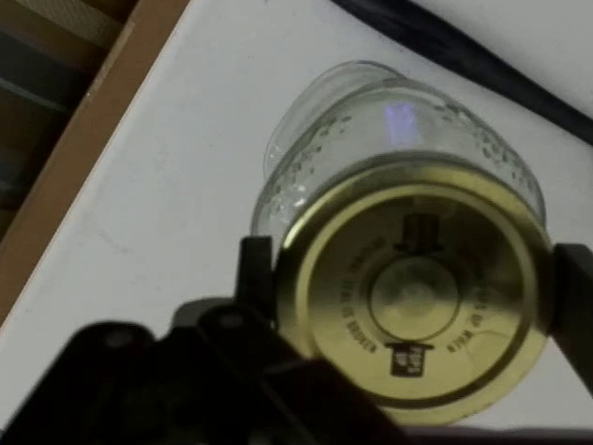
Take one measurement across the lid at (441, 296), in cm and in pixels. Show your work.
Physical size ≈ 6.2 cm
Endpoints: (310, 203), (533, 362)
Apparent size = √((533 − 310)² + (362 − 203)²) = 274 px
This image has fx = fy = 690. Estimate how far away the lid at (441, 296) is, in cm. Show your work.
Distance from the camera = focal length × physical size / apparent size = 690 × 6.2 / 274 = 15.6 cm
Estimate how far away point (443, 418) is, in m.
0.158
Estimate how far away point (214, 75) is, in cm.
32.9
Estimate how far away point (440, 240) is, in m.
0.152
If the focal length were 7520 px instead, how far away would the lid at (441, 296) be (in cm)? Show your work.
Distance from the camera = focal length × physical size / apparent size = 7520 × 6.2 / 274 = 170.2 cm
